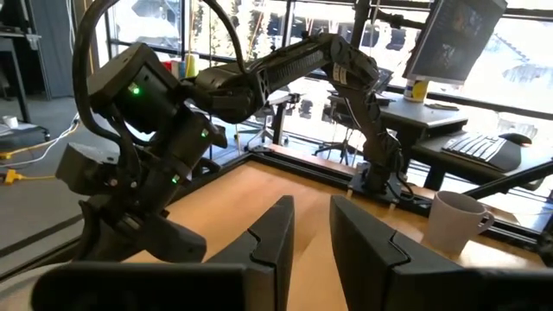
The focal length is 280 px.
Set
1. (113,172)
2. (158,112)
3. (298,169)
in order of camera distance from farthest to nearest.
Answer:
(298,169), (158,112), (113,172)

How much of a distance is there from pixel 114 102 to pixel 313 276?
0.373 meters

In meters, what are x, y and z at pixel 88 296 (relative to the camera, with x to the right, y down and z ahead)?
(-0.025, 0.018, 0.037)

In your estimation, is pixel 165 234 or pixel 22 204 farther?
pixel 22 204

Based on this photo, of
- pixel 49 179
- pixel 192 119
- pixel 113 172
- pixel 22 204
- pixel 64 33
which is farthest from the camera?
pixel 64 33

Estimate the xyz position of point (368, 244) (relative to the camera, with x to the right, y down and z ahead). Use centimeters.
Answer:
(2.1, 2.0, 6.7)

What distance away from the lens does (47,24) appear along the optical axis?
3503 mm

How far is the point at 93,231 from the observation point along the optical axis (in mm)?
277

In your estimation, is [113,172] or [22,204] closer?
[113,172]

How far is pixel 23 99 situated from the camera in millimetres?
2760

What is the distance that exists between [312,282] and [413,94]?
116.6cm

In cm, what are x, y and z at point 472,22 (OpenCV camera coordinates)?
(75.4, -53.0, 108.1)

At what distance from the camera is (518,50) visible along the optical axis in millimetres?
2732

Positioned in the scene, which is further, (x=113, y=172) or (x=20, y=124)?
(x=20, y=124)

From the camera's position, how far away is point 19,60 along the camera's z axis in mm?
3464

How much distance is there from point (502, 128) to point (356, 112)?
3.272m

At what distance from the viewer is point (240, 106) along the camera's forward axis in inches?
12.48

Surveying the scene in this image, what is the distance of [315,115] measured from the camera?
355.6cm

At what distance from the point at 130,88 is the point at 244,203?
41.1cm

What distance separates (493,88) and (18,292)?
3716 mm

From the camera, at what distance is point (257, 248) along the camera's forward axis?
2.53 inches

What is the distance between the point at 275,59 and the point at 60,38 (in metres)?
4.603

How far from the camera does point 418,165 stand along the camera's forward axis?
1.086 m
